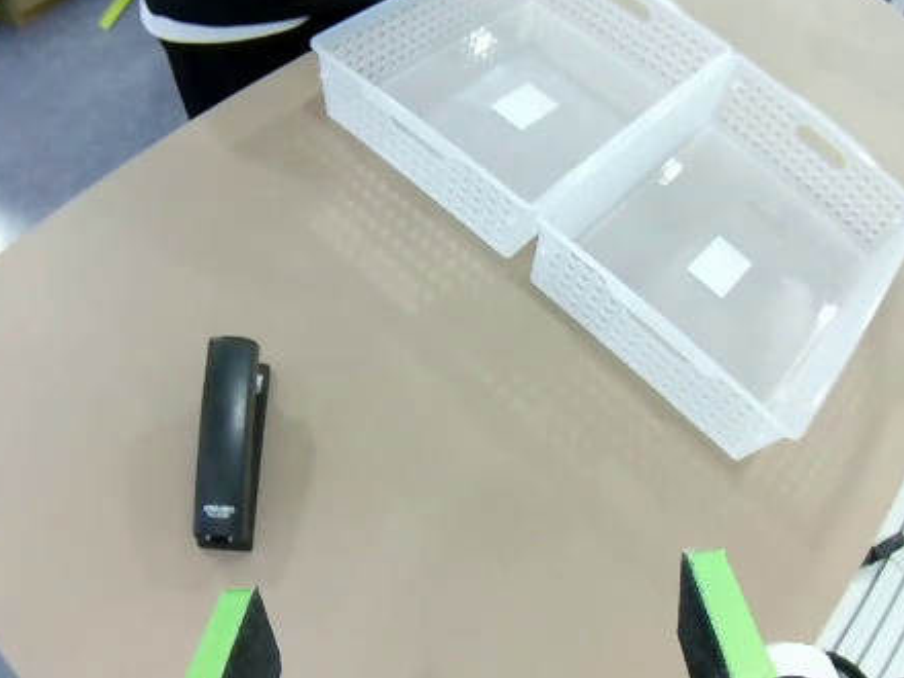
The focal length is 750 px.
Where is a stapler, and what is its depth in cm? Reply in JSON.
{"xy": [233, 442], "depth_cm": 39.8}
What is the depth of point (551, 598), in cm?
42.6
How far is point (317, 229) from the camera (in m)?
0.521
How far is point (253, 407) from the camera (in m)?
0.412
